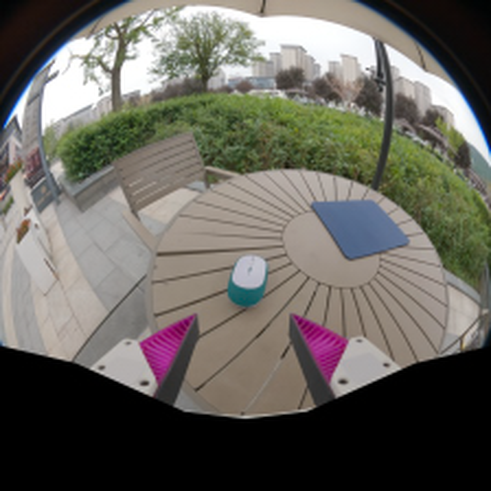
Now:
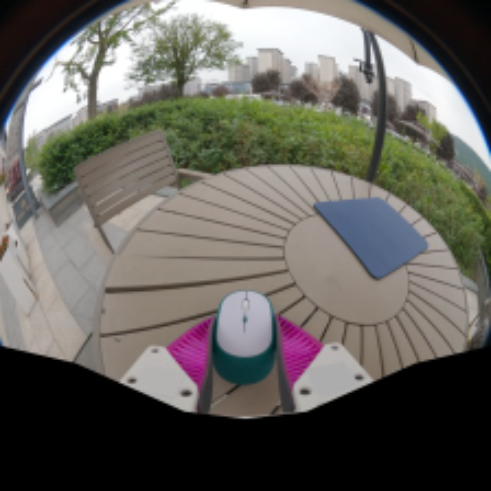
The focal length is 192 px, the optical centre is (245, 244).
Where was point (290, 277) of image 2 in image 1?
[283, 250]
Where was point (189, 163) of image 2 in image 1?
[214, 158]
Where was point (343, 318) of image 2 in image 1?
[316, 280]
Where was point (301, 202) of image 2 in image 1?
[302, 201]
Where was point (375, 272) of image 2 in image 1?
[349, 254]
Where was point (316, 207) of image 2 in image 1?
[313, 205]
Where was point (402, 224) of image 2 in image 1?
[387, 223]
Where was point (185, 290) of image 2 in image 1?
[214, 254]
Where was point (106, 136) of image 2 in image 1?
[132, 129]
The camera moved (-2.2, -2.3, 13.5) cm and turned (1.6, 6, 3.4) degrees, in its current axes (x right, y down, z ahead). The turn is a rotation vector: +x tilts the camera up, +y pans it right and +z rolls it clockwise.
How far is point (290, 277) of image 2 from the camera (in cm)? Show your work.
Match in image 1: (283, 250)
Lens distortion: small
Without the rotation = (283, 250) rotated by (-1.6, -6, -3.4) degrees = (263, 254)
Disparity in x = 263 - 290 = -27 px
Pixels from centre = 263 - 245 = 18 px
Depth = (focal length × move right - pixels from centre × move ahead) / disparity = (192 × (-2.2) - 18 × 13.5) / (-27) = (-422.4 - 243) / (-27) = -665.4 / (-27) = 24.6 cm
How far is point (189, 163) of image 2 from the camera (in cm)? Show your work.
Match in image 1: (214, 158)
Lens distortion: too large to triangulate
Depth ≈ 204.0 cm
